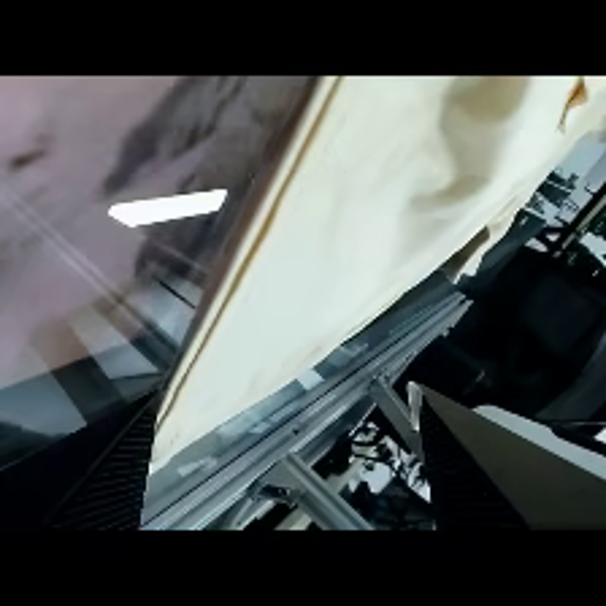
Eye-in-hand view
How far is the spot at 561,334 beyond the spot at 215,445 as seen from the camera? Measure in cm. Just the number.

127.2

Estimate the distance between the camera and the spot at 31,298. Measure in cm. Just the number.

17.0

As seen in the photo, which lies farther from the camera: the spot at 572,334 or the spot at 206,158?

spot at 572,334

